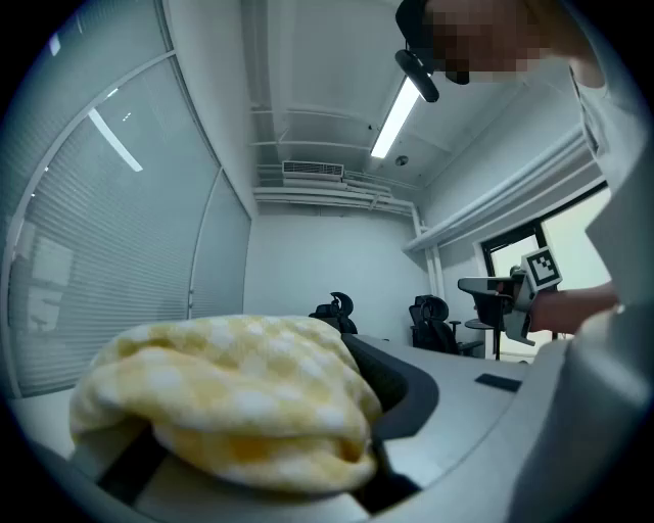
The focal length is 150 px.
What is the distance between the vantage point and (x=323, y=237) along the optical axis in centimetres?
266.6

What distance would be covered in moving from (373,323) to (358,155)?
2863mm

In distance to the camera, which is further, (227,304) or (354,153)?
(354,153)

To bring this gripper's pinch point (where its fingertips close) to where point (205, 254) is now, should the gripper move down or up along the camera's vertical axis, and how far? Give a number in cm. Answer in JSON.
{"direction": "up", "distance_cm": 11.3}

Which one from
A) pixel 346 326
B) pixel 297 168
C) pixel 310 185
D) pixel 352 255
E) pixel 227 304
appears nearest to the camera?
pixel 346 326

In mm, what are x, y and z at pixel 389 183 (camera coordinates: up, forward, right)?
(1449, 2567, 1120)

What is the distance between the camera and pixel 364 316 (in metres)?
2.377

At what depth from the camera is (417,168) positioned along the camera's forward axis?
2425 millimetres

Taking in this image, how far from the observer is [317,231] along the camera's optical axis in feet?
8.794

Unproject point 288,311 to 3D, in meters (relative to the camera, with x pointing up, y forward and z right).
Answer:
(-0.736, 2.195, -0.600)

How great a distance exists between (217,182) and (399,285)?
9.832 feet

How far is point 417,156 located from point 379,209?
1193 millimetres

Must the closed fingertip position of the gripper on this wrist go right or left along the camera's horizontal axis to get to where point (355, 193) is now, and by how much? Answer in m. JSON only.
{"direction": "right", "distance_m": 0.420}

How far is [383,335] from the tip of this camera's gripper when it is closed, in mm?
2667

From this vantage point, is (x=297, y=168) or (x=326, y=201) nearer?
(x=297, y=168)

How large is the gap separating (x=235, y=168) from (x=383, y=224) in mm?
2676

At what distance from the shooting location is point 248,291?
208.8 cm

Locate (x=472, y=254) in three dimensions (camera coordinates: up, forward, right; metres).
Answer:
(0.103, 1.851, 2.179)

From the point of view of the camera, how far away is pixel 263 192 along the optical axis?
2196 millimetres

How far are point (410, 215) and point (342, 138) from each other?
1.912m

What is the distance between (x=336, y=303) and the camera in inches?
44.08

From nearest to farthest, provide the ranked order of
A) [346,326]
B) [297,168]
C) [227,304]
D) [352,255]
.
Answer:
1. [346,326]
2. [227,304]
3. [297,168]
4. [352,255]

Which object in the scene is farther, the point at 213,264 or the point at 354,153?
the point at 354,153

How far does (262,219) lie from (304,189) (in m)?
0.929

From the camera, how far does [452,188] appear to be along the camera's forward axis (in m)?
2.020

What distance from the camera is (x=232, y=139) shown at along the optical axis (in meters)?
1.295

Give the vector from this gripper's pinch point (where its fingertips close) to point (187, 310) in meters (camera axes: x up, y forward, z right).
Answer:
(-0.302, 0.759, -1.043)
